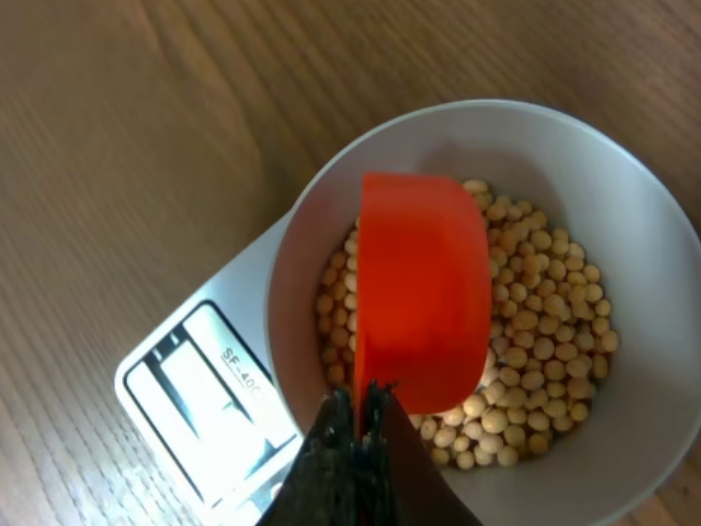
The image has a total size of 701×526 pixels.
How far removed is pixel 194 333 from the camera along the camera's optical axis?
0.206 metres

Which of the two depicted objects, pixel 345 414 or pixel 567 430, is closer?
pixel 345 414

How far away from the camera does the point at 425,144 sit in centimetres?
15.5

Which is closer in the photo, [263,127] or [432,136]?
[432,136]

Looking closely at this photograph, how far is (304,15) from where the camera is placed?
0.817 ft

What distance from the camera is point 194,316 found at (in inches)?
8.13

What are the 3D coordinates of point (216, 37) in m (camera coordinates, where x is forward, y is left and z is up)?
(0.252, 0.070, 0.117)

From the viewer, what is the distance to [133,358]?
8.32 inches

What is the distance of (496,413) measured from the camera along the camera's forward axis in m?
0.158

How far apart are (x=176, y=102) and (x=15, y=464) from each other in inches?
7.48

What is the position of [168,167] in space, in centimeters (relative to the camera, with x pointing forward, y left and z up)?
(24.3, 9.1, 4.8)

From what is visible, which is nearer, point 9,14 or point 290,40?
point 290,40

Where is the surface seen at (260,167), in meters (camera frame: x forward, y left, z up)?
(0.237, 0.044, 0.047)

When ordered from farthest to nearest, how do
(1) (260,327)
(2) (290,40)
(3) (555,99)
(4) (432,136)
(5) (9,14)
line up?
(5) (9,14), (2) (290,40), (3) (555,99), (1) (260,327), (4) (432,136)

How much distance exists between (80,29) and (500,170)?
0.788ft

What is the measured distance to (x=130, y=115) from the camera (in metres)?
0.250

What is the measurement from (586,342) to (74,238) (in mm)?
233

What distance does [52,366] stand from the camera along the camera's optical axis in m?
0.232

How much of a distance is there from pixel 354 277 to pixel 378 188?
55 millimetres

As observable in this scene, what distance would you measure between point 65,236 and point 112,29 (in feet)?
0.378

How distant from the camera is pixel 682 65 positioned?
223 millimetres

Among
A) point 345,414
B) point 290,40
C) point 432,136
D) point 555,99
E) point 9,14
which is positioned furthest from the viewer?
point 9,14

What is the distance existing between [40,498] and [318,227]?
190 millimetres
